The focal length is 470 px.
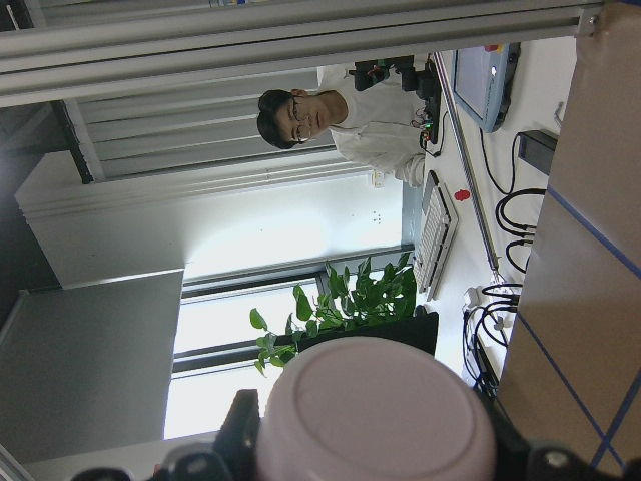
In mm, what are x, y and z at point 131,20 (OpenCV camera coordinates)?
(-175, -202, 427)

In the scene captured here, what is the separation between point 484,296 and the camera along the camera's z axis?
42.84 inches

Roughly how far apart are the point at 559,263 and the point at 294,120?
3.417 feet

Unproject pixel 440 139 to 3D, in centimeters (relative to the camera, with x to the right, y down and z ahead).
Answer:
(30.6, -26.2, 121.5)

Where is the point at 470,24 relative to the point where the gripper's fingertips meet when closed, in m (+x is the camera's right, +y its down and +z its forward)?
(0.135, -0.272, 0.302)

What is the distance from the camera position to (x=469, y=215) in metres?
1.100

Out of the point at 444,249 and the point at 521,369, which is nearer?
the point at 521,369

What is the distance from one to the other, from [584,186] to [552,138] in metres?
0.193

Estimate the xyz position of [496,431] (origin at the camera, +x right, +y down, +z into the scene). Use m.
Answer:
(0.045, 0.050, 0.121)

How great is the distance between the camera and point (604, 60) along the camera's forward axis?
48.8cm

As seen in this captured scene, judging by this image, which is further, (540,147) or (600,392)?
(540,147)

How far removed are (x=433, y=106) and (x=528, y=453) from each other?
3.889 feet

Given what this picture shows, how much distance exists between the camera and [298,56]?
459 mm

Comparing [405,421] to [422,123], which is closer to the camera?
[405,421]

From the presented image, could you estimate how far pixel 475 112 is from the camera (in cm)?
92.7

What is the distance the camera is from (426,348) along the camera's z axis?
1072mm

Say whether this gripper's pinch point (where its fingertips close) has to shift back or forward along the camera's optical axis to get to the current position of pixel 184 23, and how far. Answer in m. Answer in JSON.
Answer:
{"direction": "forward", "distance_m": 0.271}

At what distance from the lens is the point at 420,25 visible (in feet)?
1.501

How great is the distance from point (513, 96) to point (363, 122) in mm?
815

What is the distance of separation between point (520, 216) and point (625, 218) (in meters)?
0.340

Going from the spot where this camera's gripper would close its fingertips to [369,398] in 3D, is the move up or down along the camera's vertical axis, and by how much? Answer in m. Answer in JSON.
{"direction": "up", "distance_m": 0.018}

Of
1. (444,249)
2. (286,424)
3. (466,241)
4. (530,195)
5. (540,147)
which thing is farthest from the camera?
(444,249)

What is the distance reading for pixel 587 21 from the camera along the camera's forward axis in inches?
18.77

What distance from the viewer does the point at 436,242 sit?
1277 mm

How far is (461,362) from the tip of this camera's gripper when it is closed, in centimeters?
125.3

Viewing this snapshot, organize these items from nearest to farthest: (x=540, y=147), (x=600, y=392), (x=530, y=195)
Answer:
1. (x=600, y=392)
2. (x=540, y=147)
3. (x=530, y=195)

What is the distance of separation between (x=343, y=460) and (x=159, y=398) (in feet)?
10.691
